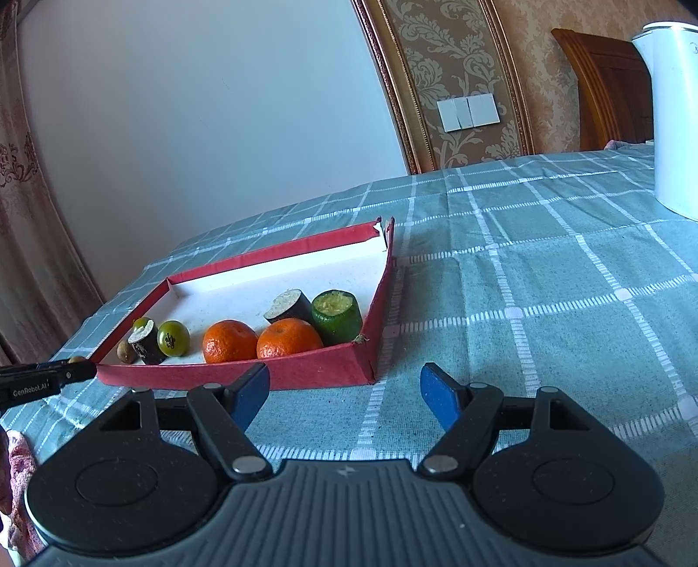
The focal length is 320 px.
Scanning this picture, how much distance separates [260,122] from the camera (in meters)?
0.809

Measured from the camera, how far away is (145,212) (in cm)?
91.7

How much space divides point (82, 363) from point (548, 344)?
338 mm

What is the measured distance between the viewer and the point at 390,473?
5.4cm

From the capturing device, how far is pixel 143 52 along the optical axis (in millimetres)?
670

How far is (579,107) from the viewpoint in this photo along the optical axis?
75.1 cm

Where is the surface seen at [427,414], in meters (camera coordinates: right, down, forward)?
(0.043, 0.064, 0.158)

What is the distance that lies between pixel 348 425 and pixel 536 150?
1011 mm

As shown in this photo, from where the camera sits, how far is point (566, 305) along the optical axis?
0.187 m

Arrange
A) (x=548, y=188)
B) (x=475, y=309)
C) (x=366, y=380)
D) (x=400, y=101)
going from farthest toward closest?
1. (x=400, y=101)
2. (x=548, y=188)
3. (x=475, y=309)
4. (x=366, y=380)

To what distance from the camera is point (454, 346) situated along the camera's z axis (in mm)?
195

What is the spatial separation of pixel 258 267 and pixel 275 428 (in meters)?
0.232

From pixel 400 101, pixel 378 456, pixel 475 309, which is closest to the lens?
pixel 378 456

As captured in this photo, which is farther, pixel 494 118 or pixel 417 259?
pixel 494 118

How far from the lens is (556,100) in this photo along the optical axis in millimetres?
750

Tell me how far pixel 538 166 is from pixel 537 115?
1.745ft

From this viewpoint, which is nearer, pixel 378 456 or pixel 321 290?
pixel 378 456

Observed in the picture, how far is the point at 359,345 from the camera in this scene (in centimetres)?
17.8

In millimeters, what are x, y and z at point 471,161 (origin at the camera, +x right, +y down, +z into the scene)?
(350, -361, 807)

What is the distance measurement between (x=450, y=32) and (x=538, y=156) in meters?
0.460

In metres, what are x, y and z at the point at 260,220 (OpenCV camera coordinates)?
(-0.185, -0.154, 0.683)

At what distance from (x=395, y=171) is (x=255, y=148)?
1.326 feet
